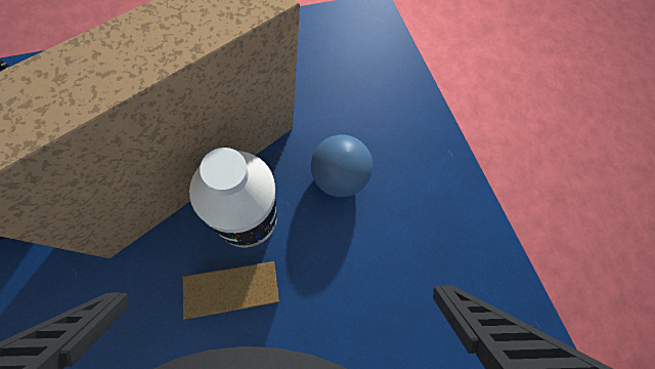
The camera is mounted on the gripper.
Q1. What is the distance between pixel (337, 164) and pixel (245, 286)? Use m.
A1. 0.14

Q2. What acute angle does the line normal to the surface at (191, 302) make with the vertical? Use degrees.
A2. 0

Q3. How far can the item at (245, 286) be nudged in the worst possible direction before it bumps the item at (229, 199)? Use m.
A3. 0.02

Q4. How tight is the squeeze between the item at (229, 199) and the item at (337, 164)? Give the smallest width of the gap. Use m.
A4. 0.05

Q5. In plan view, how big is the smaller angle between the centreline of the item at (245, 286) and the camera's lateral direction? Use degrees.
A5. 10

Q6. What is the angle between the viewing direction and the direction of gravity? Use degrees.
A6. 20

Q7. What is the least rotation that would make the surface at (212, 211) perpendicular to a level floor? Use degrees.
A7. 35

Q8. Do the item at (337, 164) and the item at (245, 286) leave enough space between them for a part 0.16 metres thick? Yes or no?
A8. no

